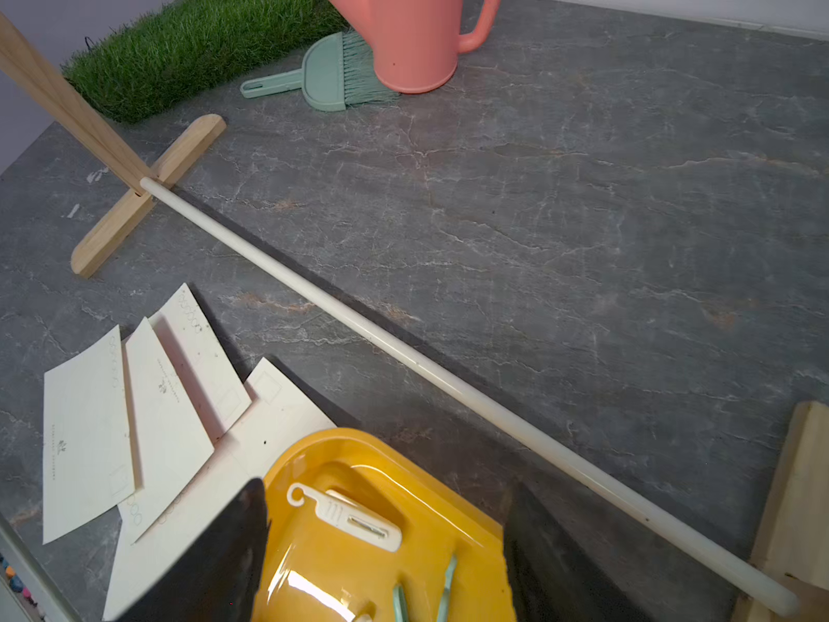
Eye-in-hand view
For the next grasp on the white rod at [756, 584], shift left or shift right?
A. left
B. right
Answer:
B
what's the forward distance to the pink watering can at [410, 31] from the fingertips along the approach axis
A. 34.4 centimeters
B. 3.5 centimeters
C. 7.6 centimeters
D. 16.1 centimeters
Answer:
A
Up or down, and how much, to bring the fingers in line with the pink watering can at [410, 31] in the wrist camera picture?
A. 15.5 centimeters down
B. 15.5 centimeters up
Answer:
B
How far must I translate sideways so my jaws align with the pink watering can at [410, 31]?
A. 2.5 centimeters left
B. 2.5 centimeters right
Answer:
B
Sideways distance, fingertips to the green dustpan at [317, 79]?
A. 8.0 centimeters left
B. 8.0 centimeters right
Answer:
A
